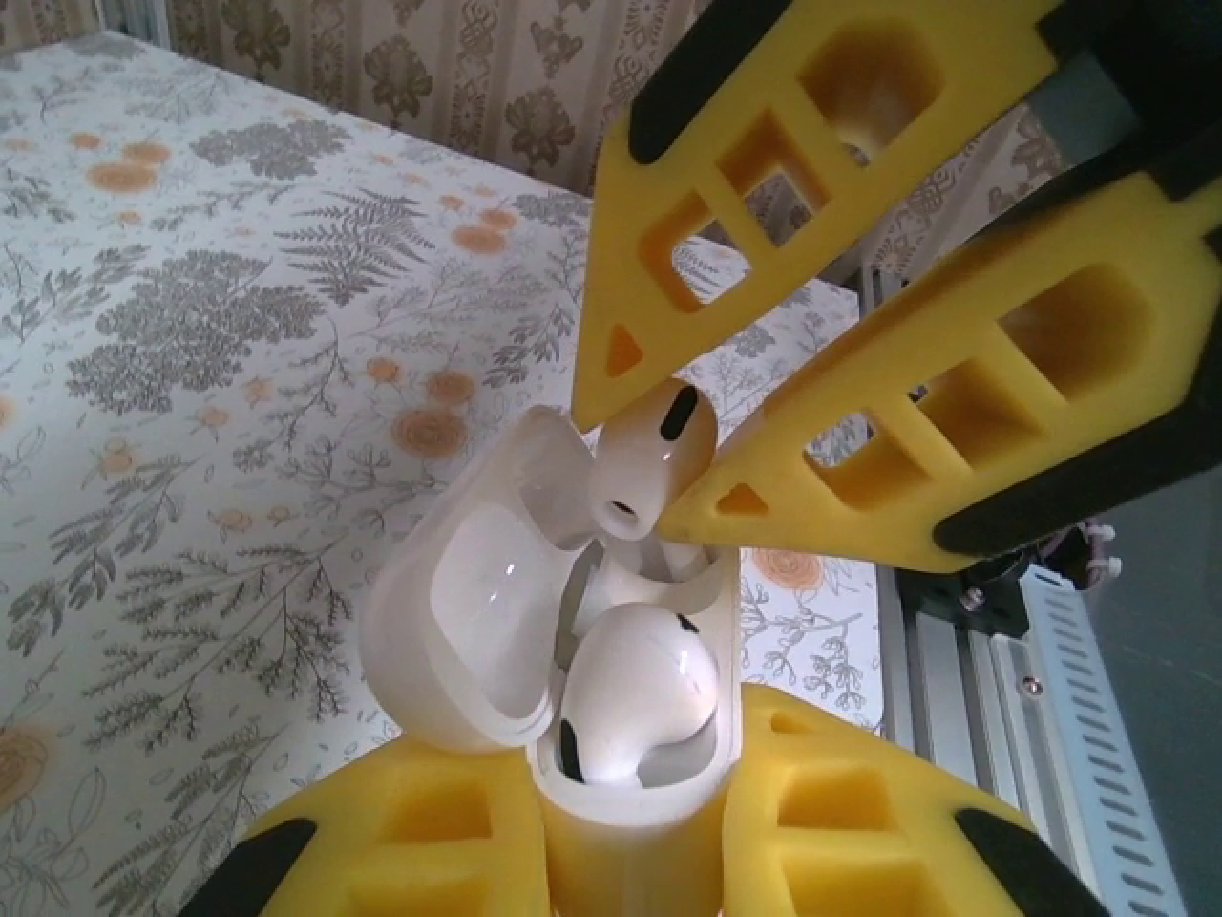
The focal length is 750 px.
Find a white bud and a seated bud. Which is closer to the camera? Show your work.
White bud: at (646, 457), depth ≈ 9.2 cm
Seated bud: at (631, 700), depth ≈ 7.0 cm
Comparison: 7.0 < 9.2
Closer: seated bud
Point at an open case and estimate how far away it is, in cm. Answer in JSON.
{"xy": [449, 612], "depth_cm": 6.9}
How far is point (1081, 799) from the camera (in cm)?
33.7
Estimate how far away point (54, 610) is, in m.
0.279
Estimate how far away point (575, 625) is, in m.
0.090
